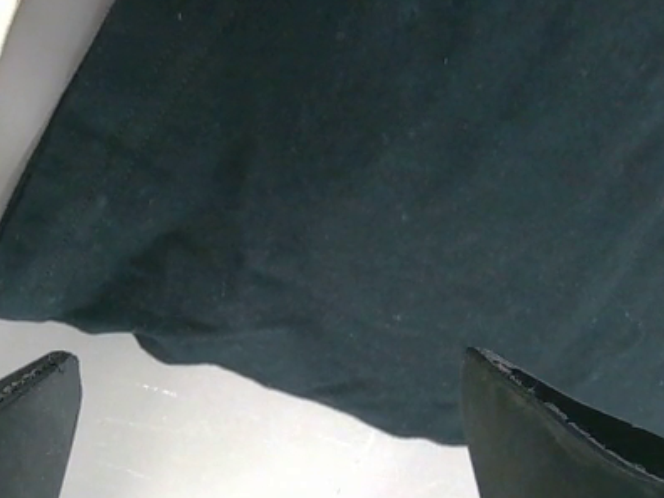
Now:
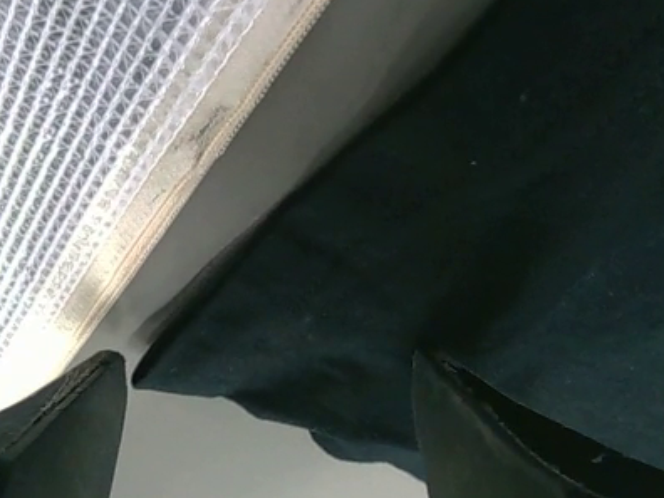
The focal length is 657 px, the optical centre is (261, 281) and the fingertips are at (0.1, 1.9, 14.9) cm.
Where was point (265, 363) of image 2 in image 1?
[78, 259]
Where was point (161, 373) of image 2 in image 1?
out of view
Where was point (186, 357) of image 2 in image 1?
[9, 266]
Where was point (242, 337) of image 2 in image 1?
[51, 233]
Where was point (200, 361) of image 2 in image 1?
[21, 267]
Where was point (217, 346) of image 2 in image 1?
[32, 247]
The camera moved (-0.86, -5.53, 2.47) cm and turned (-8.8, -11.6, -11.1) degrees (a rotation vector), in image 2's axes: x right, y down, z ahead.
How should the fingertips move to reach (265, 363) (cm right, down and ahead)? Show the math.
Match in image 1: (78, 259)
Lens distortion: small
Corrected for the turn = (78, 259) rotated by (8.8, 11.6, 11.1) degrees = (230, 138)
Disparity in y = 138 - 363 = -225 px
Pixels from centre = 138 - 281 = -143 px
Depth = (focal length × move down - pixels from centre × move ahead) / disparity = (657 × (-5.53) - (-143) × 2.47) / (-225) = (-3633.21 - (-353.21)) / (-225) = -3280 / (-225) = 14.6 cm
Right of the camera = (x - centre x) × depth / focal length = (265 - 261) × 14.6 / 657 = 0.1 cm
Down from the camera = (y - centre y) × depth / focal length = (363 - 281) × 14.6 / 657 = 1.8 cm
From the fingertips = (right, down, depth) - fingertips = (0.1, 1.8, 14.6) - (0.1, 1.9, 14.9) = (0.0, -0.1, -0.3) cm
Between the fingers? yes
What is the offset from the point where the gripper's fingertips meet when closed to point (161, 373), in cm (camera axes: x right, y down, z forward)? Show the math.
Match in image 1: out of view, so can't triangulate
Depth ≈ 15.5 cm
Right of the camera = (x - centre x) × depth / focal length = (161 - 261) × 15.5 / 657 = -2.4 cm
Down from the camera = (y - centre y) × depth / focal length = (373 - 281) × 15.5 / 657 = 2.2 cm
From the fingertips = (right, down, depth) - fingertips = (-2.4, 2.2, 15.5) - (0.1, 1.9, 14.9) = (-2.5, 0.3, 0.6) cm
Between the fingers? maybe
